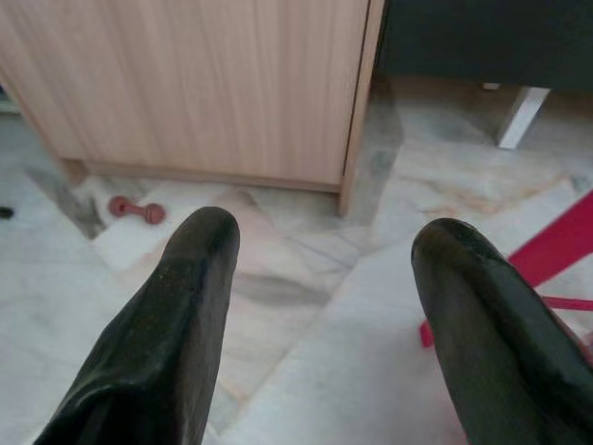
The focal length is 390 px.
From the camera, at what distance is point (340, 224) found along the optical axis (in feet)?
2.634

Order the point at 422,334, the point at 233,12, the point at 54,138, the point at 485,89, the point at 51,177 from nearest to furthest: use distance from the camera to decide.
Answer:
the point at 233,12, the point at 422,334, the point at 54,138, the point at 51,177, the point at 485,89

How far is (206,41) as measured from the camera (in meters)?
0.545

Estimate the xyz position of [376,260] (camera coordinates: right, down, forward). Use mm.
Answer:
(154, 72, 753)

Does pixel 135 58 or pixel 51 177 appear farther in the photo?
pixel 51 177

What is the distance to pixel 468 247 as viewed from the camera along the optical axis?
83mm

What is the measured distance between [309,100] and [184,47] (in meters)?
0.196

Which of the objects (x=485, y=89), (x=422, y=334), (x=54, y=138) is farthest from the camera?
(x=485, y=89)

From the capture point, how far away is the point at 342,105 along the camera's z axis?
60.2 centimetres

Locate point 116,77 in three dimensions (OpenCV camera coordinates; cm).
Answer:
(-28.4, -22.8, 61.2)

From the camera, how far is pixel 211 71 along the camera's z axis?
583mm

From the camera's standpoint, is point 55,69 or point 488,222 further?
point 488,222

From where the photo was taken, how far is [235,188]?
853mm

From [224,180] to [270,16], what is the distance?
35.4 cm

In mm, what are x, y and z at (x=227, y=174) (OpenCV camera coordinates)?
(-135, -94, 759)

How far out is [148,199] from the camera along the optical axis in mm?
833

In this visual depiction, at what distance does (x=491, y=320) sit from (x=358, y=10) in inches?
20.03

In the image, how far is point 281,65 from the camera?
0.561m

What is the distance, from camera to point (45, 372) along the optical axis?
24.26 inches

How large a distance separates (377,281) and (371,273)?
0.019 metres

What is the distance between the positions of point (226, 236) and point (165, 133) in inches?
25.80

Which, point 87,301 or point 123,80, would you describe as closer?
point 123,80

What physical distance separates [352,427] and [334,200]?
440 millimetres
